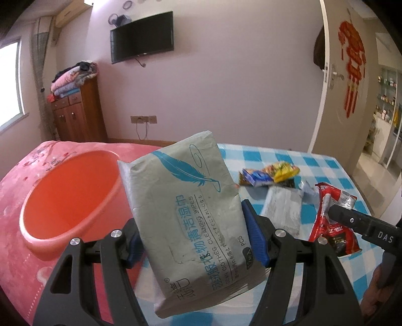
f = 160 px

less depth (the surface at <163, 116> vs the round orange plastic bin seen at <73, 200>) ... the round orange plastic bin seen at <73, 200>
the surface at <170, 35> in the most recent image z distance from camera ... 982 mm
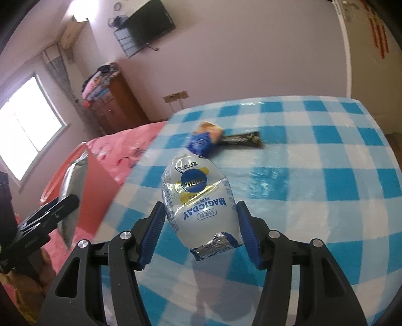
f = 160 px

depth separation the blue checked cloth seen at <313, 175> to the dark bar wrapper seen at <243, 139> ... 87 mm
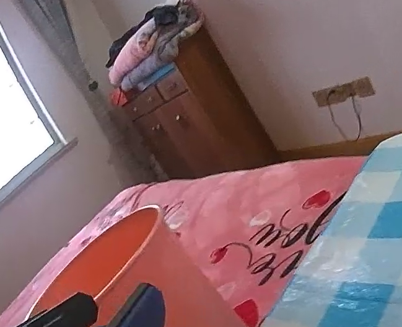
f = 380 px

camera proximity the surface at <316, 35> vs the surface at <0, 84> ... the surface at <316, 35>
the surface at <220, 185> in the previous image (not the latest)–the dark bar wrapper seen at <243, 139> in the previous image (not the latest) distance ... 171 mm
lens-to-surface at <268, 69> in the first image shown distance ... 1077 mm
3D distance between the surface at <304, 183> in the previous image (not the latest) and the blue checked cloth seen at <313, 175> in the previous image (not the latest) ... 22 mm
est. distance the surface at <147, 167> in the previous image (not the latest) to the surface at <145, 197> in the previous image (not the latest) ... 92 mm
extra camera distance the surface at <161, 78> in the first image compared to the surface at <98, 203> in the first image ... 1035 mm
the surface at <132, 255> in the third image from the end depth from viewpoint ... 64 mm
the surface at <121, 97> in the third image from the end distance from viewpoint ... 1507 mm
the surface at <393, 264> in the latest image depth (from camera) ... 295 mm
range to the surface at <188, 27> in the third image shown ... 2004 mm
